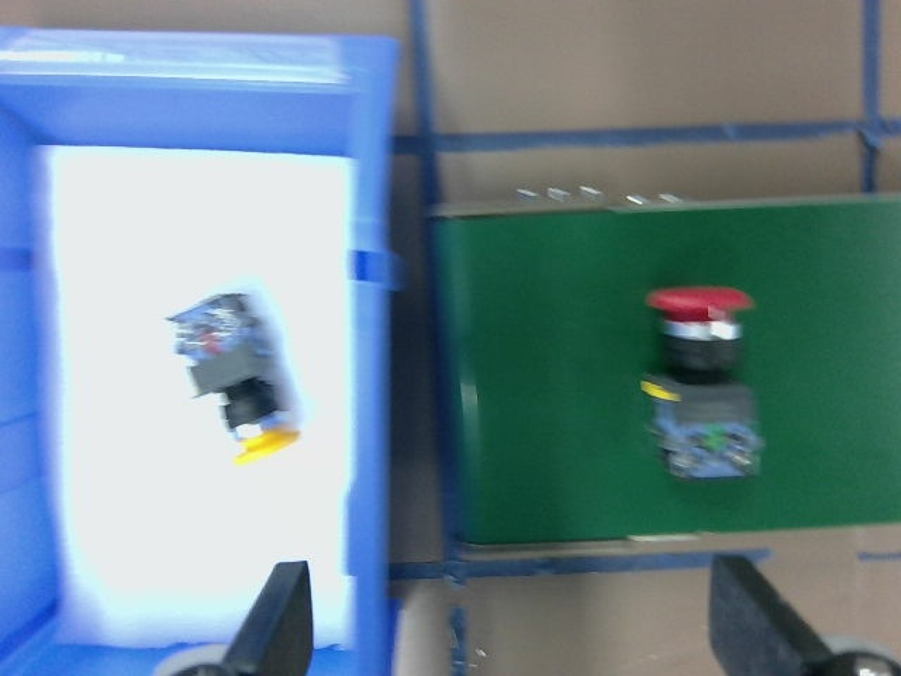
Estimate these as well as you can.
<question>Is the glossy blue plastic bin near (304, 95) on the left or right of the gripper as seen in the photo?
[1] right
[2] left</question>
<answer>[2] left</answer>
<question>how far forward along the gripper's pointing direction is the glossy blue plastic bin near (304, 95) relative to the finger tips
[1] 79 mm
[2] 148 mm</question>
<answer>[2] 148 mm</answer>
